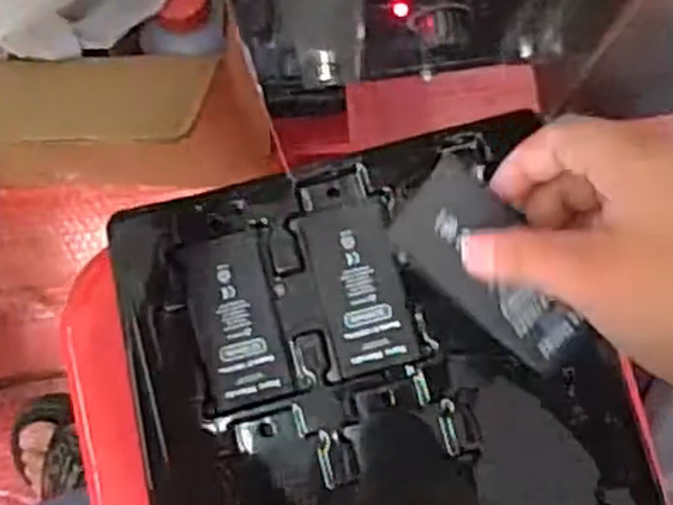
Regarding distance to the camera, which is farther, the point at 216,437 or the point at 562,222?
the point at 216,437

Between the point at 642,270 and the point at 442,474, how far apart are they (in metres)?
0.17

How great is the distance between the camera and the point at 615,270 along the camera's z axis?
0.30 m

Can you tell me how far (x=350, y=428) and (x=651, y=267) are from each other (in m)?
0.19

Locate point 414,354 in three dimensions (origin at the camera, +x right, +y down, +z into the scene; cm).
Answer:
(3.8, 5.1, 43.5)

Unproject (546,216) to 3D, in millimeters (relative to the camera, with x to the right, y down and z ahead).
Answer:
(81, -14, 340)

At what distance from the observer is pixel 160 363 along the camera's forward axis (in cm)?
44.2

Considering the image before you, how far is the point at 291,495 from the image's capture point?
432 millimetres

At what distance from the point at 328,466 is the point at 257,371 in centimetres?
5.8

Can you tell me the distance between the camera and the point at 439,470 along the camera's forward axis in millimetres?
426

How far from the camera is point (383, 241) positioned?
44.3 centimetres

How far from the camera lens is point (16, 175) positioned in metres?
0.93

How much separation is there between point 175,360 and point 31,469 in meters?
0.38

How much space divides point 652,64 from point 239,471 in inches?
21.85

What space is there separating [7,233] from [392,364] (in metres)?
0.65

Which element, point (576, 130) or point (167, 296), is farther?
point (167, 296)

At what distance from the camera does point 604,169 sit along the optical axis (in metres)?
0.31

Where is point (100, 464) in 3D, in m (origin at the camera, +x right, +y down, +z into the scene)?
(-0.127, 0.115, 0.472)

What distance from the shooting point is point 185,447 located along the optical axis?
1.428 feet

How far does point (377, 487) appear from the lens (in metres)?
0.43

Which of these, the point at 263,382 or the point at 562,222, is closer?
the point at 562,222
